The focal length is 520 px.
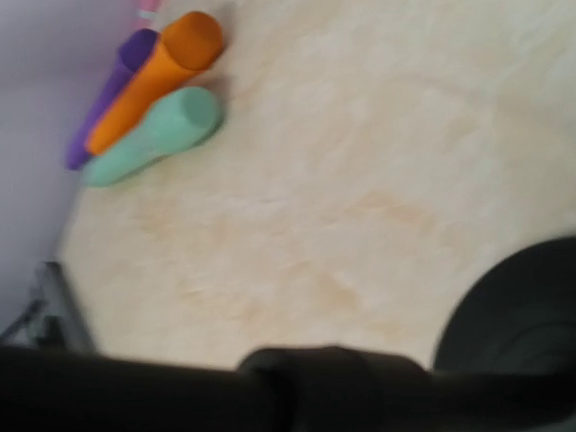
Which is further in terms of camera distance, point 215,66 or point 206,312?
point 215,66

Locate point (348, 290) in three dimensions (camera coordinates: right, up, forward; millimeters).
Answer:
(29, -36, 249)

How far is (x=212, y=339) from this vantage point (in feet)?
1.061

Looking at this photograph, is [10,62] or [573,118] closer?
[573,118]

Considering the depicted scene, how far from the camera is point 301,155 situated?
29.8 cm

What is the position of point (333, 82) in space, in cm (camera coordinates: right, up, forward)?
(2.6, 7.6, 29.2)

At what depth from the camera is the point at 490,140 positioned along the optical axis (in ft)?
0.683

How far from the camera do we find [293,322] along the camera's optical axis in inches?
10.72

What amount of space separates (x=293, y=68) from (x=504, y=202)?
174 mm

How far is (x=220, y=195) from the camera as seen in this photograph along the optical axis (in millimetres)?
354

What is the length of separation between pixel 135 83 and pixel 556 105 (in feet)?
1.188

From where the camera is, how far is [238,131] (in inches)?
13.95

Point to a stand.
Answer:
[542,327]

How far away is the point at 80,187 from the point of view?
0.593 m

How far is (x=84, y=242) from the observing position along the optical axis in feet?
1.769

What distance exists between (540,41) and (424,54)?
0.060 meters

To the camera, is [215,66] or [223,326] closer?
[223,326]

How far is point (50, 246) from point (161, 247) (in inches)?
13.59
